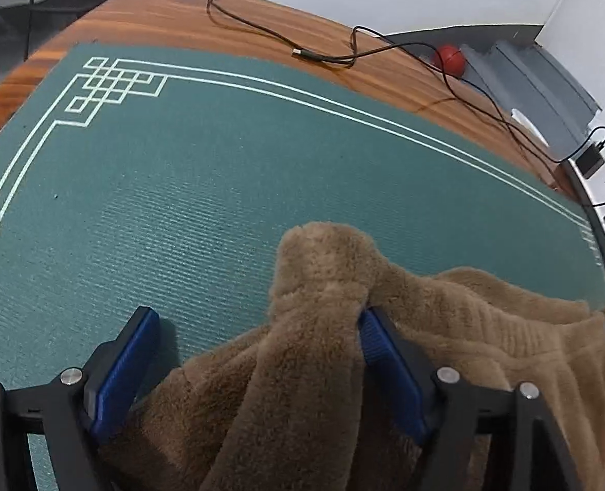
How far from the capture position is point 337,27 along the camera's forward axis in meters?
0.355

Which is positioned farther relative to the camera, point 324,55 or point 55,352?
point 324,55

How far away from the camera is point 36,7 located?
2.410 ft

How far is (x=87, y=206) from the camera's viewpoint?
0.127 metres

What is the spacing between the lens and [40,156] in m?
0.127

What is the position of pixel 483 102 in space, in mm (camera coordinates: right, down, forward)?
(309, -225, 420)

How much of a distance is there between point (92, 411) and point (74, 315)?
66 millimetres

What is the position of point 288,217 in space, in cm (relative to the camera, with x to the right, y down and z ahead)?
(-0.7, -1.5, 16.6)

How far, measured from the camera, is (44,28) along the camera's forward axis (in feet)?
3.690

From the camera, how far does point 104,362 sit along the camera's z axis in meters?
0.071

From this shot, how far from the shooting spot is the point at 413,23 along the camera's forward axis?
4.559 ft

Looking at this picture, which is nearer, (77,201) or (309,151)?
(77,201)

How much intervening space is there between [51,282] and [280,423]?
0.364 ft

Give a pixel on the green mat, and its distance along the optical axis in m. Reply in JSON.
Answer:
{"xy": [110, 212], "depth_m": 0.131}

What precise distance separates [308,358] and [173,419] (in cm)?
5.2

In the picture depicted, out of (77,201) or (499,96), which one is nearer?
(77,201)

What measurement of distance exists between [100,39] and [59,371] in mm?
272

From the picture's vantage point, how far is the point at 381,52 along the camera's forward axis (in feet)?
1.166

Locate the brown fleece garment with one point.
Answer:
[317, 288]
